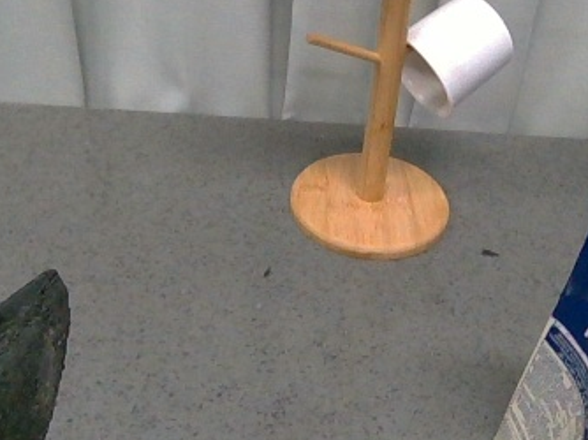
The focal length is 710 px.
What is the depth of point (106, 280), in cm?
49.7
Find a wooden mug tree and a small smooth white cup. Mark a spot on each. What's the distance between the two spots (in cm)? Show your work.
Wooden mug tree: at (365, 203), depth ≈ 56.9 cm
Small smooth white cup: at (462, 43), depth ≈ 49.6 cm
Gap across the image ≈ 13.2 cm
Depth gap = 56.9 − 49.6 = 7.3 cm
Straight-line distance = √(gap across the image² + depth gap²) = √(13.2² + 7.3²) = 15.1 cm
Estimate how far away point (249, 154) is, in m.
0.643
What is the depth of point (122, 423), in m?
0.402
